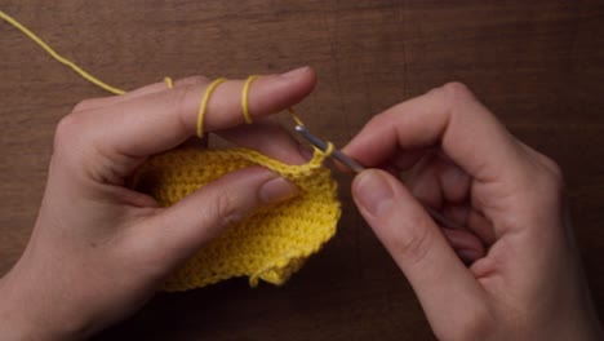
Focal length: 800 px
Q: From end to end, how long is the loop of yellow yarn @ 205,105? Use centimetres.
A: 2.2
Q: Find the depth of the loop of yellow yarn @ 205,105. Use centimetres.
A: 28.6
